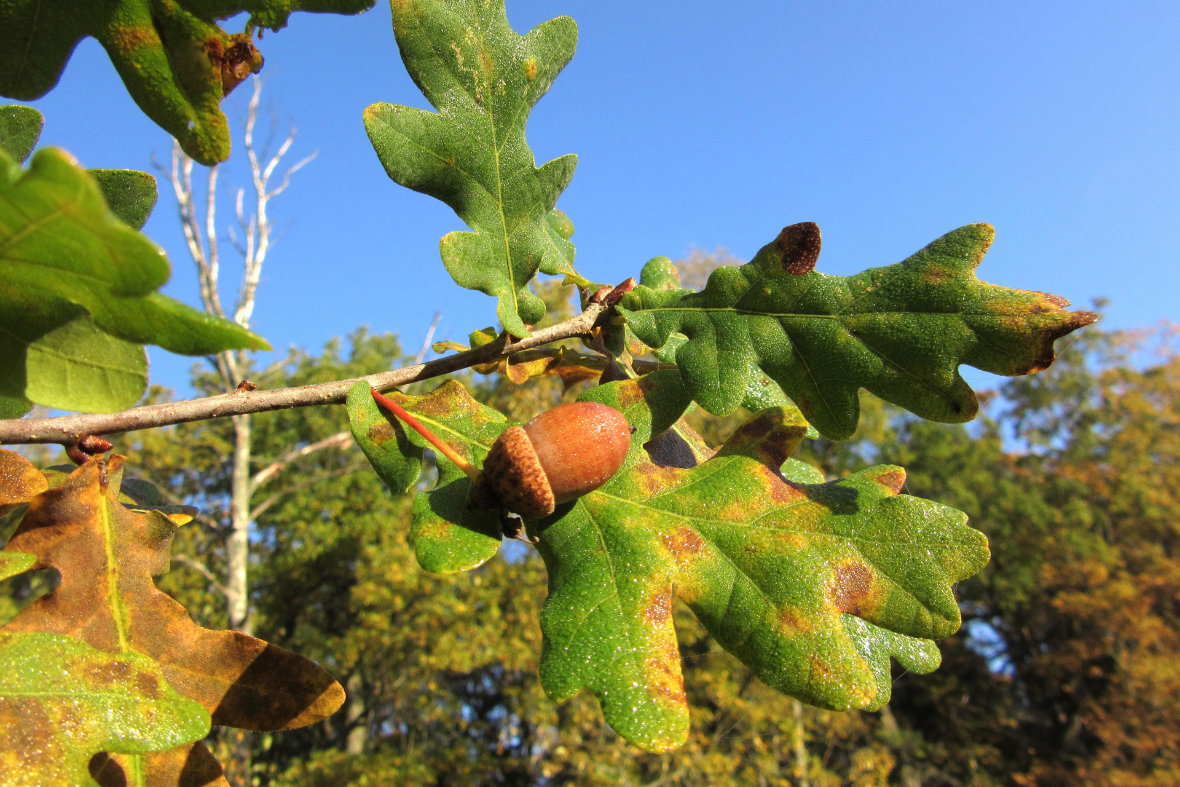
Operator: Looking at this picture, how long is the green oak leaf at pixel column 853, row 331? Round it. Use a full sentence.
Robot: The longest visible dimension of the green oak leaf at pixel column 853, row 331 is 8cm.
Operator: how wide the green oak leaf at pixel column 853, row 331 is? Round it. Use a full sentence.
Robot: Side to side, the width of the green oak leaf at pixel column 853, row 331 is about 4cm.
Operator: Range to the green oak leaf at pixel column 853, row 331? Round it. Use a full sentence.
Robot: The z-distance from the camera to the green oak leaf at pixel column 853, row 331 is 14cm.
